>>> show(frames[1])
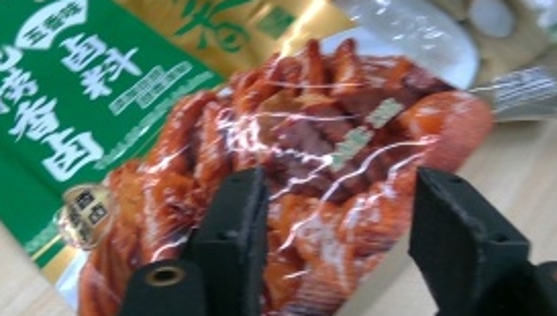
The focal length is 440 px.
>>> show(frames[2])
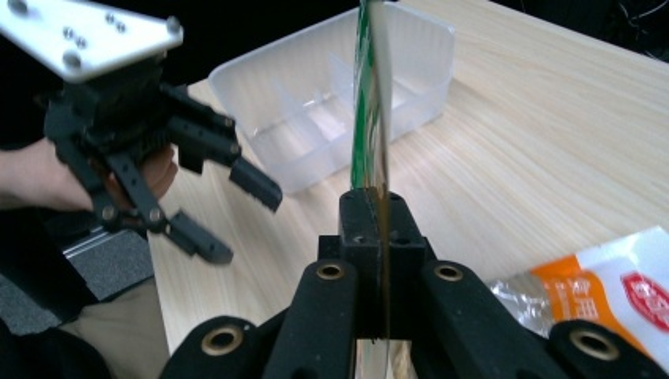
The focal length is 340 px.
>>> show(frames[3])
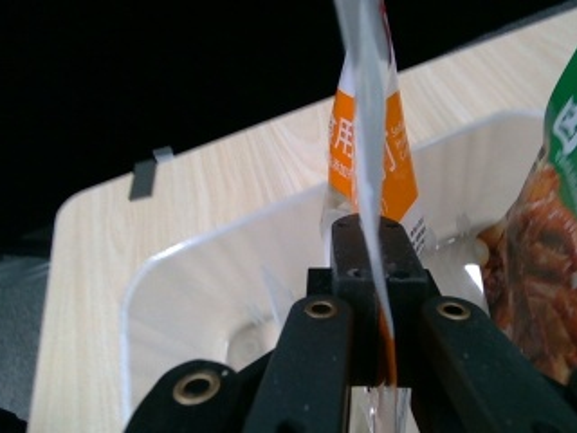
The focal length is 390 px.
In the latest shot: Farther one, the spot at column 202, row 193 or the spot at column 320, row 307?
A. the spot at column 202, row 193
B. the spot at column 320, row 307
A.
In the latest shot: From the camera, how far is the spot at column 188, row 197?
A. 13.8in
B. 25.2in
A.
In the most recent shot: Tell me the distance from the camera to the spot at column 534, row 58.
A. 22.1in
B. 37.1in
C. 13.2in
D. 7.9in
C.
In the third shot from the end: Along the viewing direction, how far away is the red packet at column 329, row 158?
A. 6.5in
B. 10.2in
A.
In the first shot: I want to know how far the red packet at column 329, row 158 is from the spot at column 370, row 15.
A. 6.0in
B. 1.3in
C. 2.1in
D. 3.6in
D.
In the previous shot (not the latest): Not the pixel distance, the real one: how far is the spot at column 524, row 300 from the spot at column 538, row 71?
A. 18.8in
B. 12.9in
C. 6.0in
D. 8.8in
B.
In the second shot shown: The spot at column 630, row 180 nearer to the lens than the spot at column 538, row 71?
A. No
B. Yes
B.
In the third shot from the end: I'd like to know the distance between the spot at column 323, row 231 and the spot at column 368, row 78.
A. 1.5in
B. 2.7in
B.
